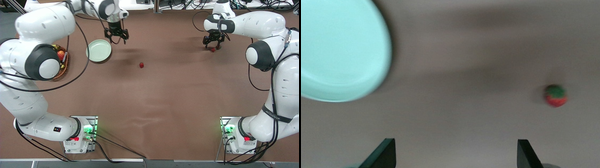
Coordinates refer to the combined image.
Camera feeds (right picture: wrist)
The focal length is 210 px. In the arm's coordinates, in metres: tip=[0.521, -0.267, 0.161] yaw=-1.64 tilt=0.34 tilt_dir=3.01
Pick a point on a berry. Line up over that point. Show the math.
Berry: pixel (555, 95)
Where the gripper would land: (465, 60)
Offset right in the picture ~ 0.137 m
Offset up in the picture ~ -0.051 m
Picture right, in the arm's axes = (cos(yaw), sin(yaw)) = (cos(-1.64), sin(-1.64)) = (-0.069, -0.998)
Picture up, in the arm's axes = (-sin(yaw), cos(yaw)) = (0.998, -0.069)
Move = offset right * picture right + offset up * picture up = 0.137 * (-0.069, -0.998) + (-0.051) * (0.998, -0.069) = (-0.060, -0.133) m
Goal = tip + move = (0.521, -0.267) + (-0.060, -0.133) = (0.461, -0.400) m
Distance to move = sqrt((-0.060)**2 + (-0.133)**2) = 0.146 m
Already lined up (within 0.02 m)? 0.146 >= 0.02, so no
